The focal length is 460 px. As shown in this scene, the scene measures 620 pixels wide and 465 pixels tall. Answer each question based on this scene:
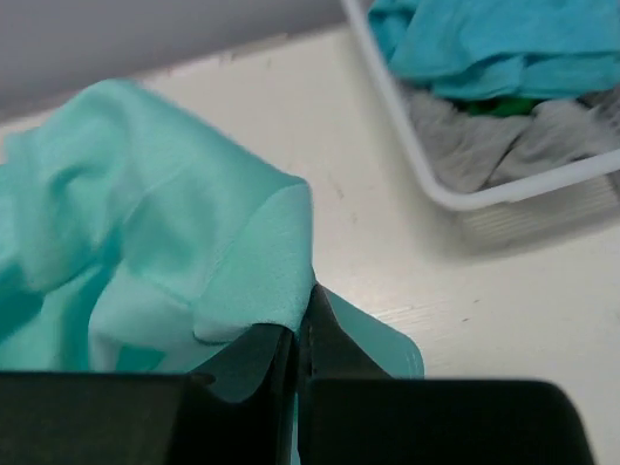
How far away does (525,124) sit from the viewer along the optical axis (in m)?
0.44

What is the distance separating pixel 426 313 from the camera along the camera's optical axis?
447 mm

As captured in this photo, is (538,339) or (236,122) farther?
(236,122)

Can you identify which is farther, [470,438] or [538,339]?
[538,339]

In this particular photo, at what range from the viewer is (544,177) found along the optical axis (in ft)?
1.23

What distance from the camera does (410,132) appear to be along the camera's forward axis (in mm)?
409

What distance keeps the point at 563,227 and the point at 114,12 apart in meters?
0.56

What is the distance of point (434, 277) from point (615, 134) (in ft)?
0.79

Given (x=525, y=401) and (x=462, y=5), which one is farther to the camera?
(x=462, y=5)

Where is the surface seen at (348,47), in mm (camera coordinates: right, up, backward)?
(50, 236, -589)

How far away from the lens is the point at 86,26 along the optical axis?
56.5 cm

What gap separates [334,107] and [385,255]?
7.85 inches

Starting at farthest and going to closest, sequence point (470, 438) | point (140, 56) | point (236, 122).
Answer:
point (140, 56)
point (236, 122)
point (470, 438)

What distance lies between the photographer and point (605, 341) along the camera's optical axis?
0.41 meters

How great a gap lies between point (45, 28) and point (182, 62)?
16.2cm

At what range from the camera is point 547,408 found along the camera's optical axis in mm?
32

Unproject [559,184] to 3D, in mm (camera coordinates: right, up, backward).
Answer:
(205, 39, -371)

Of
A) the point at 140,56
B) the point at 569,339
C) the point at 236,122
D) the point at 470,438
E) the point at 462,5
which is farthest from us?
the point at 140,56

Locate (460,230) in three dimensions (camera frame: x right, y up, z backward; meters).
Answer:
(0.156, 0.002, -0.474)

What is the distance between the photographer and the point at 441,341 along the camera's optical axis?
43.4 centimetres

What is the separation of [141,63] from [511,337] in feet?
1.88

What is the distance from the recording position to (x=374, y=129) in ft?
1.76

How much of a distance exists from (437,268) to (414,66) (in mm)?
219
